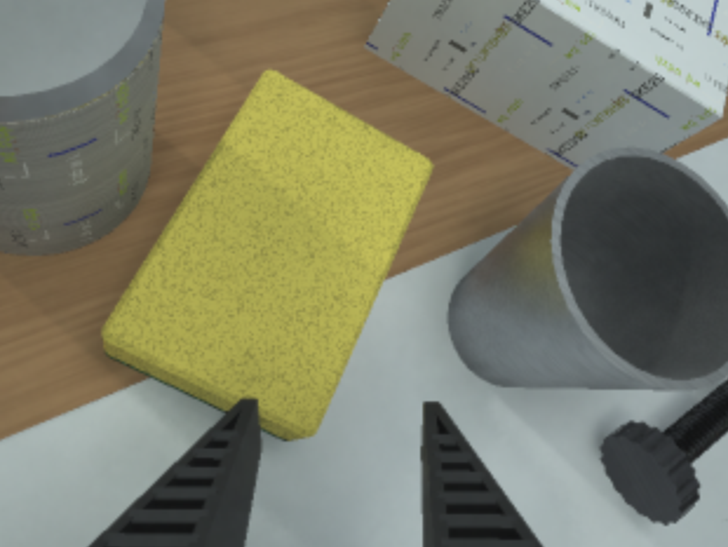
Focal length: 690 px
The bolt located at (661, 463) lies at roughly 0.259 metres from the camera.
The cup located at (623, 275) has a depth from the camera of 0.262 metres.
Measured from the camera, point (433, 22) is 0.276 metres away.
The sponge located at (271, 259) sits 0.234 metres from the camera.
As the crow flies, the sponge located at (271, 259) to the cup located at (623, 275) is 0.133 metres.
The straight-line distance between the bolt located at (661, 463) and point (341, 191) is 0.155 metres.
